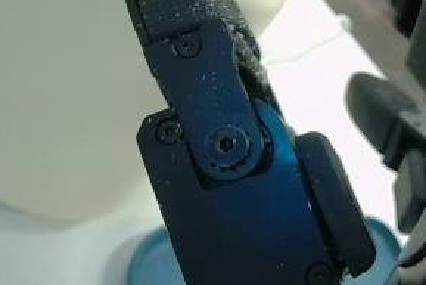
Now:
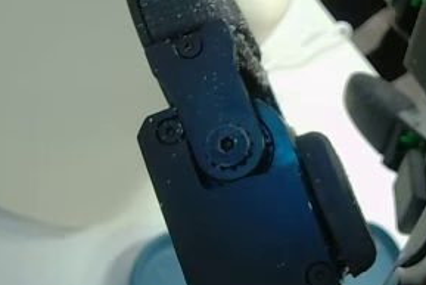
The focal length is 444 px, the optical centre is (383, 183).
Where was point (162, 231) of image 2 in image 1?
[161, 225]
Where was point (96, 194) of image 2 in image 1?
[93, 187]
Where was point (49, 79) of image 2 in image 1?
[44, 69]
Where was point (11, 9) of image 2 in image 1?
out of view
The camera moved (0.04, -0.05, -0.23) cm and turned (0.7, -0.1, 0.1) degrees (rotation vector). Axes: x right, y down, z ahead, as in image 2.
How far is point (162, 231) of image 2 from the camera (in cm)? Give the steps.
In image 1: (161, 225)
Lens distortion: small
Without the rotation = (161, 225) rotated by (-0.7, 0.1, -0.1) degrees = (162, 231)
Shift in x = 162 − 162 = 0 px, too small to triangulate
Depth by eye ≈ 25.8 cm
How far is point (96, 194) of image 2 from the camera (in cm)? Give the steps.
In image 1: (93, 187)
Lens distortion: small
Without the rotation = (93, 187) rotated by (-0.7, 0.1, -0.1) degrees = (94, 193)
Shift in x = 94 − 96 = -2 px, too small to triangulate
Depth by eye ≈ 20.0 cm
